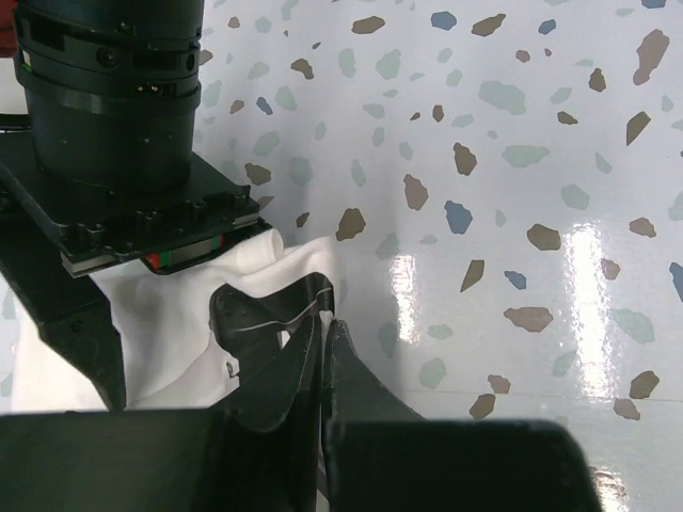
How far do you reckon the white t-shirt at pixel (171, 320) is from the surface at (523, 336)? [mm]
They're about 175 mm apart.

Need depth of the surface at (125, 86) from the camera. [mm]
132 mm or so.

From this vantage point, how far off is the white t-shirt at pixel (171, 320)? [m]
That's 0.215 m.

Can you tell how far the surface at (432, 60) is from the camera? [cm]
The camera is 23.7 cm from the surface at (432, 60).

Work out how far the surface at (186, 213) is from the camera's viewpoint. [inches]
It's roughly 6.4 in from the lens.

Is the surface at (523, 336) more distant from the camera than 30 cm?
no

